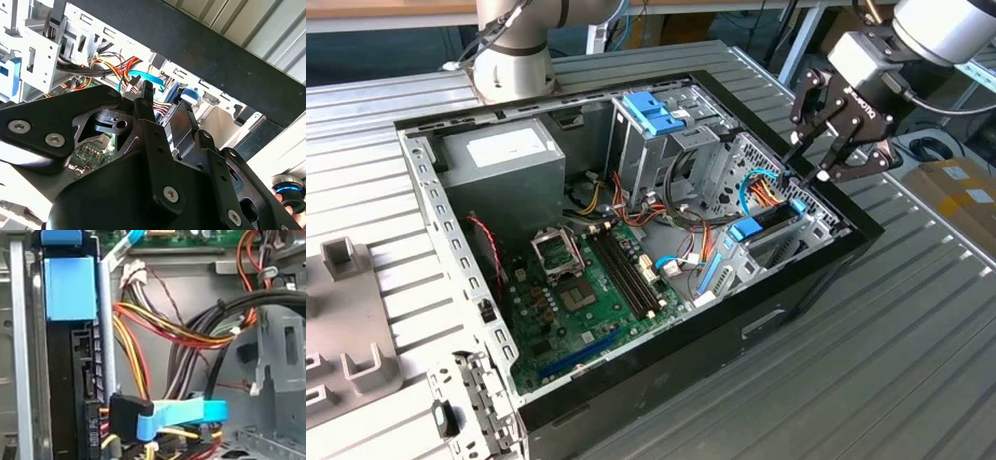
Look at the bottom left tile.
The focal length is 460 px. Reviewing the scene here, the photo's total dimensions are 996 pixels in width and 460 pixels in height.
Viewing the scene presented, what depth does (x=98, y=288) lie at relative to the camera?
0.663ft

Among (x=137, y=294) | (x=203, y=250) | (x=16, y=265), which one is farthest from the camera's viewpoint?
(x=203, y=250)

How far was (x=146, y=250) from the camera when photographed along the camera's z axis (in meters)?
0.35

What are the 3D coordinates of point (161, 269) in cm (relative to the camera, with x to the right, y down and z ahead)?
(0.7, -5.9, 35.9)

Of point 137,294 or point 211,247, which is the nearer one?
point 137,294

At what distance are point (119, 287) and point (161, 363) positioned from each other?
0.07m

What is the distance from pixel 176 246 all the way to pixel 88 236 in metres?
0.17

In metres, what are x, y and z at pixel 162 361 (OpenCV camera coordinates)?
(0.007, 0.013, 0.358)

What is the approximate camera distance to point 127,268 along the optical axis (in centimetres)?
34.1

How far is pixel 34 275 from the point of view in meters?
0.20

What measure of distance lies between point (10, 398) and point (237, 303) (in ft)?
0.57

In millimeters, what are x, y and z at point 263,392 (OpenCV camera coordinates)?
(90, 38, 382)

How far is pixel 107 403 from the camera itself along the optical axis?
0.19 m

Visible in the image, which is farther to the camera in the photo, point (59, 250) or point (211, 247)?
point (211, 247)

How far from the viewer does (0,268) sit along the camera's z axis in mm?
288

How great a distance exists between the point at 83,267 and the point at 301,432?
224 mm

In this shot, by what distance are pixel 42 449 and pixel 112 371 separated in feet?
0.15

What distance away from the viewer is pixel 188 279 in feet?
1.20

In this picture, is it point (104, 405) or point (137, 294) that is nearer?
point (104, 405)

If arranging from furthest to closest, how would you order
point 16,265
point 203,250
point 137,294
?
point 203,250 > point 137,294 > point 16,265

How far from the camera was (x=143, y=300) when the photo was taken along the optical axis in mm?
330

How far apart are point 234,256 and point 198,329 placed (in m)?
0.09

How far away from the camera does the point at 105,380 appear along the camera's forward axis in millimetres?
202
